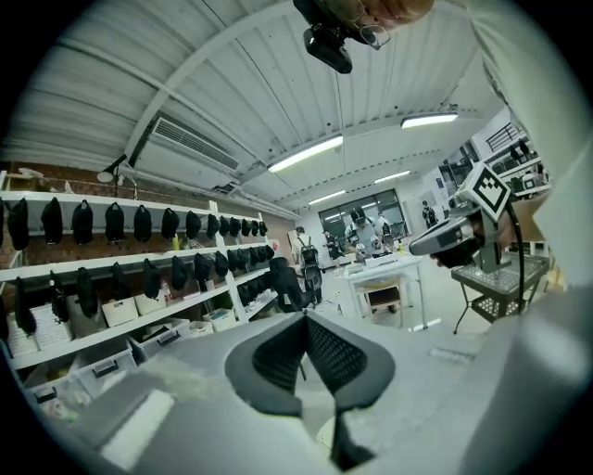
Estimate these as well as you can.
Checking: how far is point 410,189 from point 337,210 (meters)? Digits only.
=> 2.83
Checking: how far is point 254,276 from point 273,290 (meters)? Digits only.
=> 0.61
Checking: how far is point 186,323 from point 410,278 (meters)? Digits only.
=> 2.06
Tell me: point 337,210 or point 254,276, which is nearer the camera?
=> point 254,276
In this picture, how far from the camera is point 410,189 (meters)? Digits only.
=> 4.05
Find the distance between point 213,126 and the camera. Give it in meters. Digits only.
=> 1.25
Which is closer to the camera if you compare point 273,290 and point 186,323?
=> point 186,323
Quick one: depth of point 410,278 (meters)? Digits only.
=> 1.20
